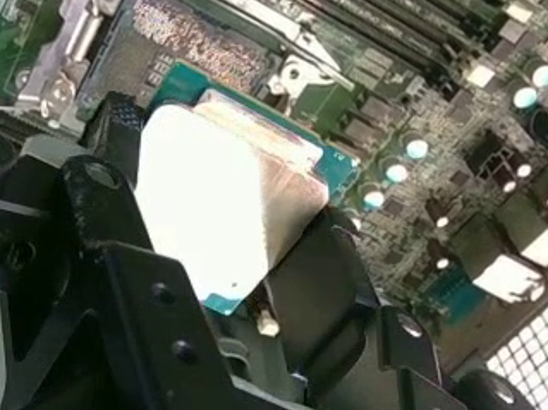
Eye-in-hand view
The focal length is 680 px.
The cpu @ (229, 199) is how far from the camera, in centimetres? approx. 14.4 cm
Using depth, how far is the surface at (196, 139) from the cpu @ (229, 199), in centimetres? approx. 1.6 cm
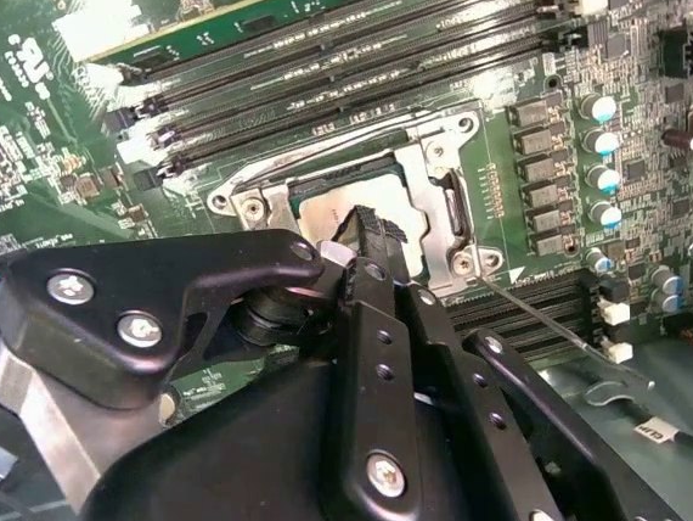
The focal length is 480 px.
The surface at (613, 444) is how far from the camera, in centimetres? approx. 18.4 cm
Using depth, how far is the surface at (613, 444) from the surface at (424, 502), in centimetres? approx. 15.0 cm
